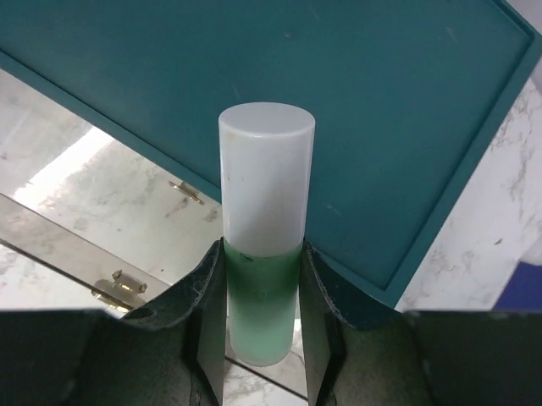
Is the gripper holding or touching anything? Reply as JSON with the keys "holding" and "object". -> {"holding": true, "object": "white and pale green cylinder"}
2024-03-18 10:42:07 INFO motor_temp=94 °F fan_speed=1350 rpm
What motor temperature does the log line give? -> The log line gives a motor temperature of 94 °F.
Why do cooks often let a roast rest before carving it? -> Resting helps the meat keep more of its juices when it is cut.
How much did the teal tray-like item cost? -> I can't tell its price from the photo.
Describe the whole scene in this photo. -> A dark gripper reaches in from the bottom edge and holds a cylinder that is white on one part and pale green on the other. Behind it is a large teal, tray-like panel with a raised rim, lying over a white marble-patterned surface. Small metal fittings are visible on the left, and part of something dark blue or purple shows at the right edge.
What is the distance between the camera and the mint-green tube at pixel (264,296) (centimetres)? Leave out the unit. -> 12.9
